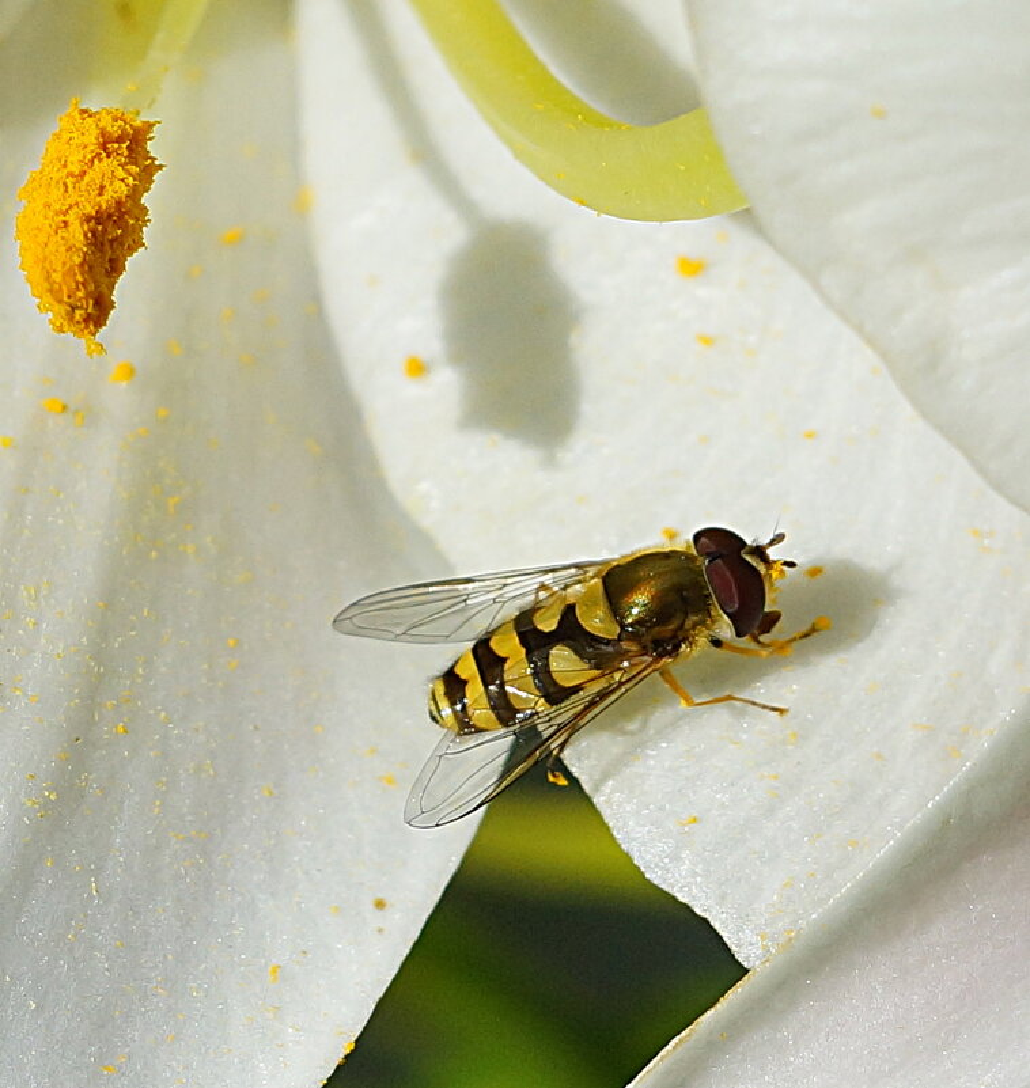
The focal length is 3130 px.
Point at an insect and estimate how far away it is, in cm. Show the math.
Position in the image: (565, 649)
Edges: (431, 702), (794, 564)
Size in pixels = sqrt((794 - 431)^2 + (702 - 564)^2) = 388 px
True size: about 1.1 cm
Depth = focal length * true size / size in pixels = 3130 * 1.1 / 388 = 8.9 cm
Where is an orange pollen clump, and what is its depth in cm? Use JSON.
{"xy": [86, 216], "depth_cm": 8.5}
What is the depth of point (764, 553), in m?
0.09
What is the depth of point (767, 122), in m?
0.07
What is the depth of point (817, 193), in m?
0.07
